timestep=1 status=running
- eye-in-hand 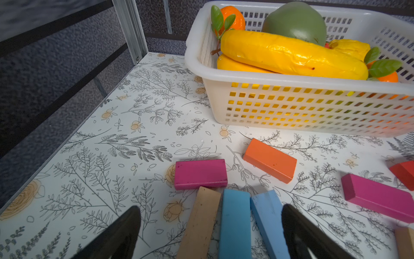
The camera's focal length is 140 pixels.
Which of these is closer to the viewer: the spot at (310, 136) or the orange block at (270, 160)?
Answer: The orange block at (270, 160).
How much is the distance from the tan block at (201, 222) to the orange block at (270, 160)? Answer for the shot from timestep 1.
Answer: Approximately 103 mm.
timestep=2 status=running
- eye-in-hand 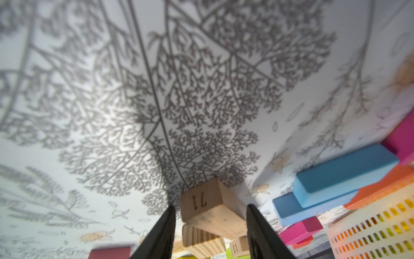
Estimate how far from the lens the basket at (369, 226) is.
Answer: Approximately 192 mm.
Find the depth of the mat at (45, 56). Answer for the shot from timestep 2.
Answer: Approximately 33 mm.
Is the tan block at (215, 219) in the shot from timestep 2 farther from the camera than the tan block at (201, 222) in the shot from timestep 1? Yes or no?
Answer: No.
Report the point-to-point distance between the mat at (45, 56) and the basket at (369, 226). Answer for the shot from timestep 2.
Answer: Approximately 326 mm.
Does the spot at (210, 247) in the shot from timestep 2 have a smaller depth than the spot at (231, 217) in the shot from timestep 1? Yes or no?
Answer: Yes.
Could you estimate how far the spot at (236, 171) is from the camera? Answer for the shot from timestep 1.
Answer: Approximately 185 mm.
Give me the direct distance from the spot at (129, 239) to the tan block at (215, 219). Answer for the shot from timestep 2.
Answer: Approximately 80 mm.
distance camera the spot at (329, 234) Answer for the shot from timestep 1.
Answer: Approximately 148 mm.
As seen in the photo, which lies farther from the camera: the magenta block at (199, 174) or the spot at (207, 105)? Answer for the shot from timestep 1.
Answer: The spot at (207, 105).
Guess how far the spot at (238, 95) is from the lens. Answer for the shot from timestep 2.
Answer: Approximately 50 mm.
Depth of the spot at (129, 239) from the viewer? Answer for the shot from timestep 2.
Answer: Approximately 114 mm.
